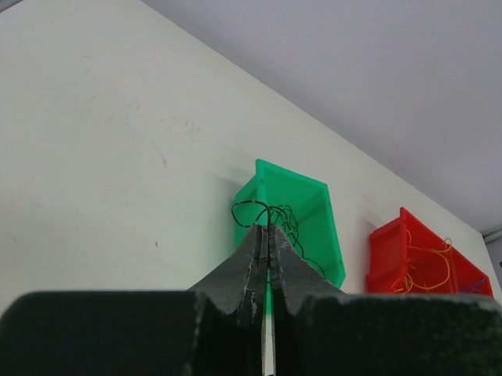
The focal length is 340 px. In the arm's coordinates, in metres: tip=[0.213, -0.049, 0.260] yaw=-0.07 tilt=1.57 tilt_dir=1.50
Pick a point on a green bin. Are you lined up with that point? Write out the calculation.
Green bin: at (278, 187)
Where the gripper would land if lowered straight down: (124, 356)
Offset right in the picture ≈ 0.135 m
Offset up in the picture ≈ 0.230 m
Picture right, in the arm's axes = (cos(yaw), sin(yaw)) = (cos(-0.07), sin(-0.07)) = (0.998, -0.070)
Picture up, in the arm's axes = (-sin(yaw), cos(yaw)) = (0.070, 0.998)
Move = offset right * picture right + offset up * picture up = 0.135 * (0.998, -0.070) + 0.230 * (0.070, 0.998) = (0.151, 0.220) m
Target = tip + move = (0.213, -0.049) + (0.151, 0.220) = (0.364, 0.171) m
Distance to move = sqrt(0.151^2 + 0.220^2) = 0.267 m
Lined up (within 0.02 m)? 0.267 >= 0.02, so no
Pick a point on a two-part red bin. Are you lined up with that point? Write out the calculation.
Two-part red bin: at (396, 258)
Where the gripper would land if lowered straight down: (124, 356)
Offset right in the picture ≈ 0.353 m
Offset up in the picture ≈ 0.182 m
Picture right, in the arm's axes = (cos(yaw), sin(yaw)) = (cos(-0.07), sin(-0.07)) = (0.998, -0.070)
Picture up, in the arm's axes = (-sin(yaw), cos(yaw)) = (0.070, 0.998)
Move = offset right * picture right + offset up * picture up = 0.353 * (0.998, -0.070) + 0.182 * (0.070, 0.998) = (0.365, 0.157) m
Target = tip + move = (0.213, -0.049) + (0.365, 0.157) = (0.578, 0.108) m
Distance to move = sqrt(0.365^2 + 0.157^2) = 0.397 m
Lined up (within 0.02 m)? 0.397 >= 0.02, so no
